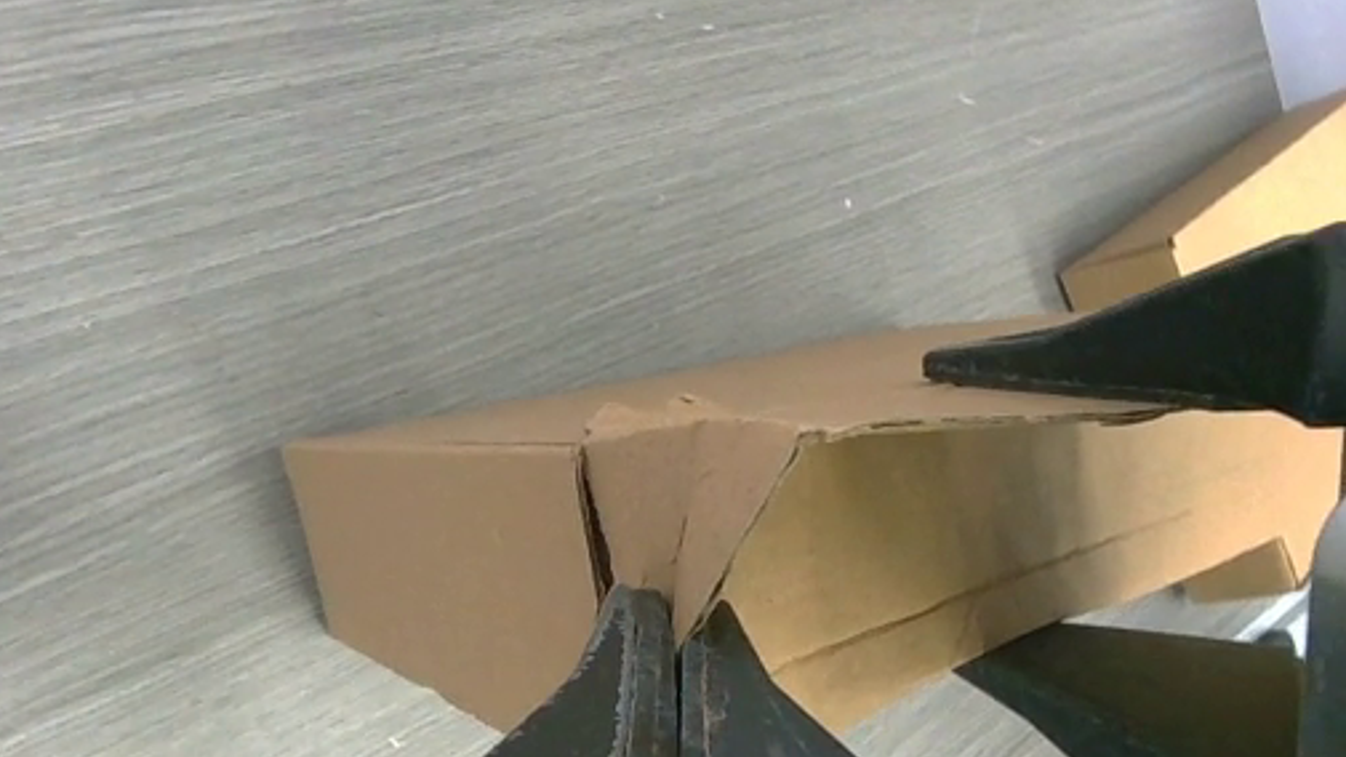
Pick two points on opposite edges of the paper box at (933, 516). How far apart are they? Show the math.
True span ~ 28.5 cm
Edge pixels: (331, 629), (1321, 444)
Span in pixels = sqrt((1321 - 331)**2 + (629 - 444)**2) = 1007 px
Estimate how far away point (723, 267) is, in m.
0.406
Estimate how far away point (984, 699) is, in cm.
47.2
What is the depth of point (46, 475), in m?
0.281
